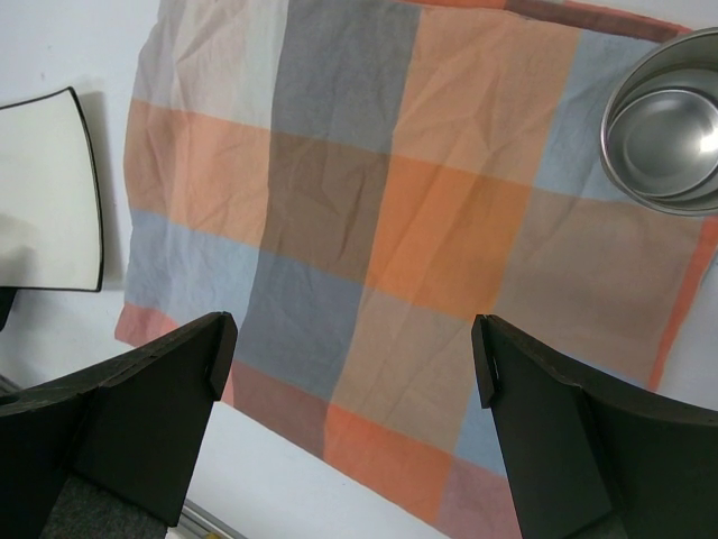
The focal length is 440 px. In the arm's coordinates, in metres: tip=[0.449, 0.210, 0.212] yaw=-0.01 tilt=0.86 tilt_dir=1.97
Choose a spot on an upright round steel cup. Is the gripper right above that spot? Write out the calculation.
Upright round steel cup: at (668, 135)
Where the gripper would land: (470, 269)
Offset right in the picture ≈ 0.114 m
Offset up in the picture ≈ 0.084 m
Picture right, in the arm's axes = (cos(yaw), sin(yaw)) = (cos(-0.01), sin(-0.01)) = (1.000, -0.010)
Picture up, in the arm's axes = (-sin(yaw), cos(yaw)) = (0.010, 1.000)
Move = offset right * picture right + offset up * picture up = 0.114 * (1.000, -0.010) + 0.084 * (0.010, 1.000) = (0.115, 0.083) m
New position = tip + move = (0.449, 0.210) + (0.115, 0.083) = (0.564, 0.293) m
Length of the move = sqrt(0.115^2 + 0.083^2) = 0.142 m
Lined up (within 0.02 m)? 0.142 >= 0.02, so no
